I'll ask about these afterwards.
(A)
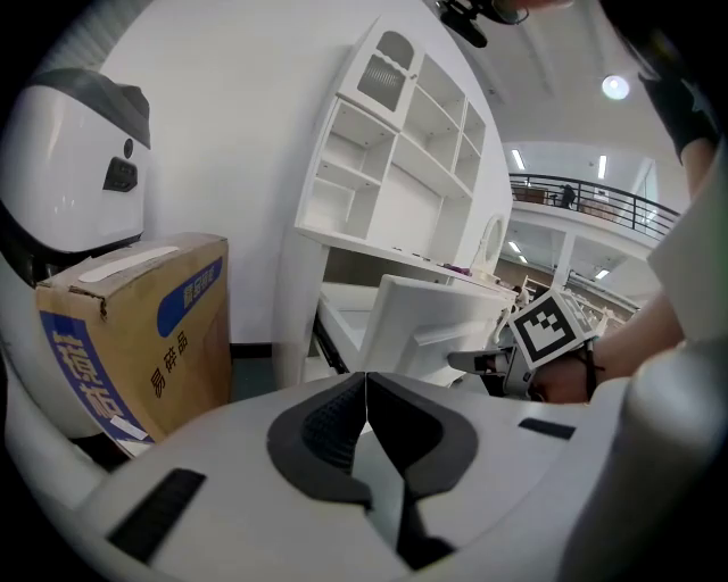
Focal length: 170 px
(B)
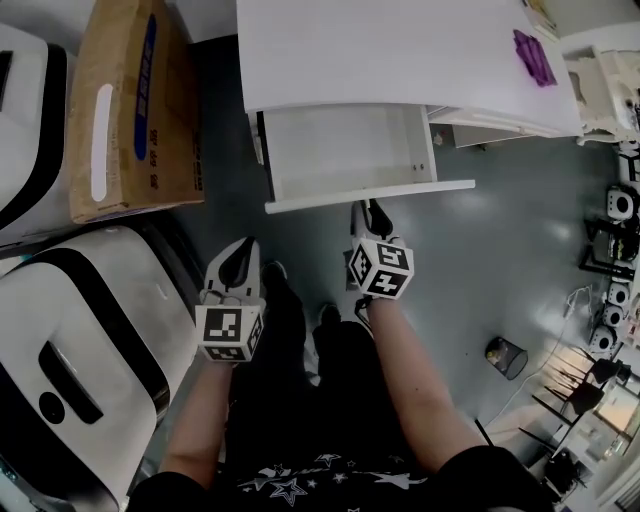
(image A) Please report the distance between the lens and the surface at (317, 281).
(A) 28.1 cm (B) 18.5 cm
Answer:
A
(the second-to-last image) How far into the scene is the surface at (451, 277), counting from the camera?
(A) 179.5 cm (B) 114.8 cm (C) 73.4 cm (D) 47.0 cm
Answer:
D
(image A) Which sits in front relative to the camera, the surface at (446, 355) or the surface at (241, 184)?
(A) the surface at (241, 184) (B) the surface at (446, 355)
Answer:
B
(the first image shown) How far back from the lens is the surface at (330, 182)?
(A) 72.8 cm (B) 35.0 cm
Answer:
A
